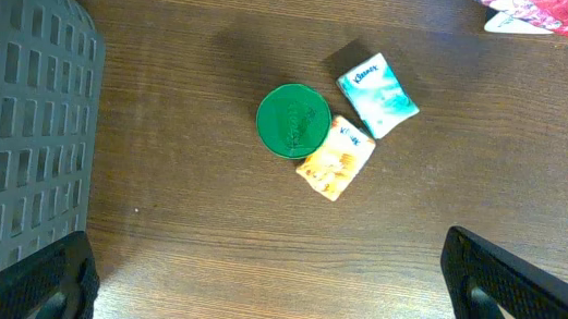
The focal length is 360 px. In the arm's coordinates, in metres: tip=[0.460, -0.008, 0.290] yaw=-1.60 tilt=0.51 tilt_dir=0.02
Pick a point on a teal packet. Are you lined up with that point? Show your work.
Teal packet: pixel (370, 85)
Spot straight below the gripper: (278, 167)
Gap right in the picture ~ 0.094 m
Gap up in the picture ~ 0.087 m
Picture right, in the arm's axes = (cos(yaw), sin(yaw)) = (cos(-1.60), sin(-1.60)) = (-0.029, -1.000)
Picture up, in the arm's axes = (-sin(yaw), cos(yaw)) = (1.000, -0.029)
Move = gap right * picture right + gap up * picture up = 0.094 * (-0.029, -1.000) + 0.087 * (1.000, -0.029) = (0.084, -0.097) m
Goal = tip + move = (0.460, -0.008) + (0.084, -0.097) = (0.544, -0.105) m
Distance to move = sqrt(0.084**2 + (-0.097)**2) = 0.128 m
Lined up (within 0.02 m)? 0.128 >= 0.02, so no
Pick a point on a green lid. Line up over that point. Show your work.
Green lid: pixel (294, 119)
Spot straight below the gripper: (278, 167)
Gap right in the picture ~ 0.015 m
Gap up in the picture ~ 0.048 m
Picture right, in the arm's axes = (cos(yaw), sin(yaw)) = (cos(-1.60), sin(-1.60)) = (-0.029, -1.000)
Picture up, in the arm's axes = (-sin(yaw), cos(yaw)) = (1.000, -0.029)
Move = gap right * picture right + gap up * picture up = 0.015 * (-0.029, -1.000) + 0.048 * (1.000, -0.029) = (0.048, -0.016) m
Goal = tip + move = (0.460, -0.008) + (0.048, -0.016) = (0.508, -0.024) m
Distance to move = sqrt(0.048**2 + (-0.016)**2) = 0.051 m
Already lined up (within 0.02 m)? 0.051 >= 0.02, so no
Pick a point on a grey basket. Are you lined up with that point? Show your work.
Grey basket: pixel (13, 46)
Spot straight below the gripper: (278, 167)
Gap right in the picture ~ -0.183 m
Gap up in the picture ~ 0.094 m
Picture right, in the arm's axes = (cos(yaw), sin(yaw)) = (cos(-1.60), sin(-1.60)) = (-0.029, -1.000)
Picture up, in the arm's axes = (-sin(yaw), cos(yaw)) = (1.000, -0.029)
Move = gap right * picture right + gap up * picture up = -0.183 * (-0.029, -1.000) + 0.094 * (1.000, -0.029) = (0.099, 0.180) m
Goal = tip + move = (0.460, -0.008) + (0.099, 0.180) = (0.559, 0.172) m
Distance to move = sqrt(0.099**2 + 0.180**2) = 0.205 m
Lined up (within 0.02 m)? 0.205 >= 0.02, so no
